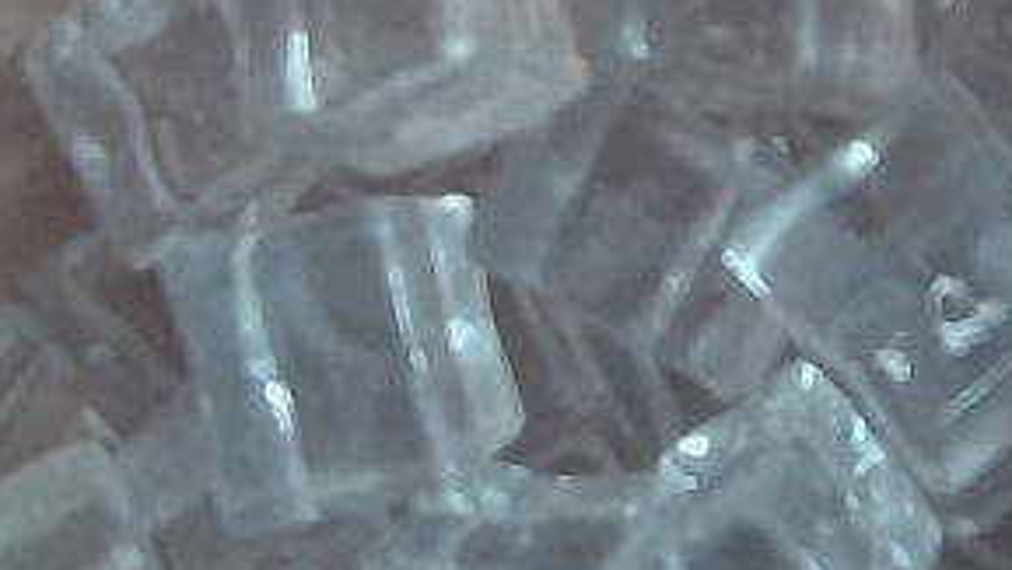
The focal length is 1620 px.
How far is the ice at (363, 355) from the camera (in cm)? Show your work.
True size ≈ 2.5 cm
Edge pixels: (199, 395), (492, 325)
Size in pixels = sqrt((492 - 199)^2 + (395 - 325)^2) = 301 px
Depth = focal length * true size / size in pixels = 1620 * 2.5 / 301 = 13.5 cm
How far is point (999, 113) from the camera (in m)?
0.127
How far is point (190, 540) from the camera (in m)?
0.148
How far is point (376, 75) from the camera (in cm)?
12.4
